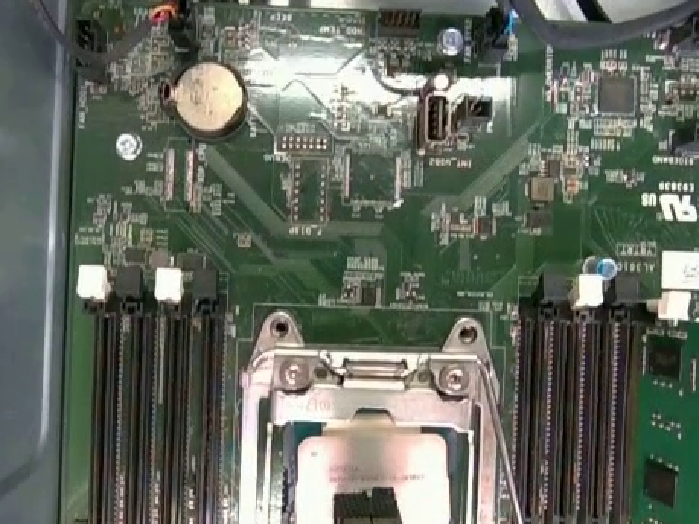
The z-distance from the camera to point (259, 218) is 7.0 inches.
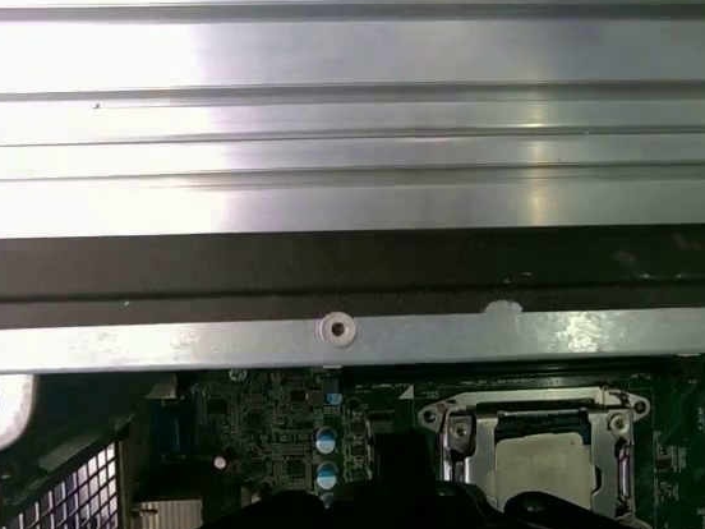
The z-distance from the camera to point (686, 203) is 9.7 inches.
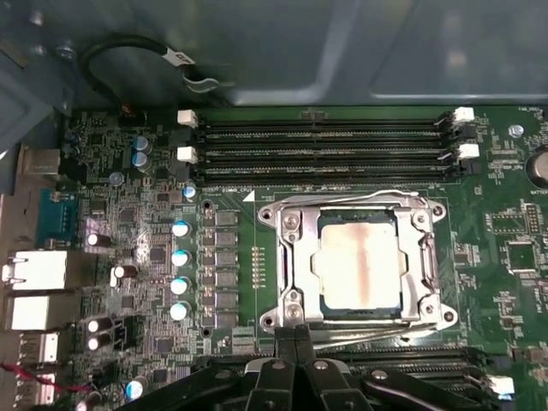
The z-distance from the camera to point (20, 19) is 4.7 inches.
